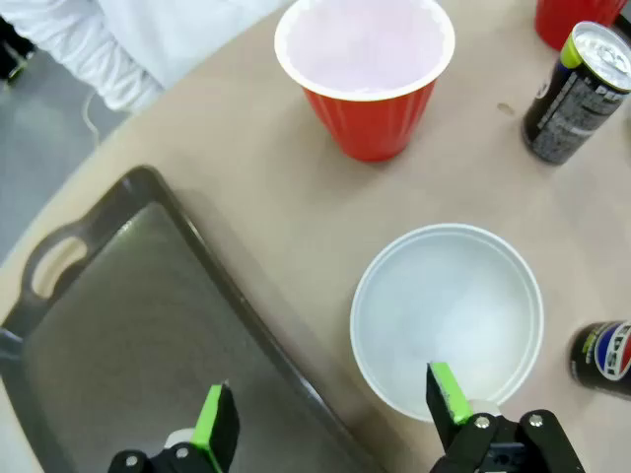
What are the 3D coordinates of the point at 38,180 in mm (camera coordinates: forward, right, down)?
(1247, -1185, -280)

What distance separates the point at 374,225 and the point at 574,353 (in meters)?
0.187

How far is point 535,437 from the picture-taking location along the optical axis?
81 millimetres

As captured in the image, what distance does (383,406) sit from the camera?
0.227 metres

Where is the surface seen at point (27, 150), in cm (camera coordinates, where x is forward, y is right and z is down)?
(129.9, -134.8, -45.1)

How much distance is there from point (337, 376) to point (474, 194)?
17.1 centimetres

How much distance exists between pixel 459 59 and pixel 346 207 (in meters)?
0.189

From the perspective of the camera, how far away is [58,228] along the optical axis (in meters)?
0.267

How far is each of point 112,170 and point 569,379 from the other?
42.7 centimetres

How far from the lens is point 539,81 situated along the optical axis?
276 mm

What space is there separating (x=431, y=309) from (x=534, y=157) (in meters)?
0.168

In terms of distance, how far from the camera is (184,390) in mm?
232

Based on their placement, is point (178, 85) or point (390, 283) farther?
point (178, 85)

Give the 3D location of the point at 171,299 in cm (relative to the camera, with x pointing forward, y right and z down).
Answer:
(24.7, -10.0, 4.0)

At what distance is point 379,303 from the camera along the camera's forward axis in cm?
22.1

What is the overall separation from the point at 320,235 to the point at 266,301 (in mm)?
61

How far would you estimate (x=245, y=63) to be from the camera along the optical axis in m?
0.296

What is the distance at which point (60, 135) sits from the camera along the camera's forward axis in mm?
1288

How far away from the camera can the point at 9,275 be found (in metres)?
0.268

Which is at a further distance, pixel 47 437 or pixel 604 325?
pixel 47 437
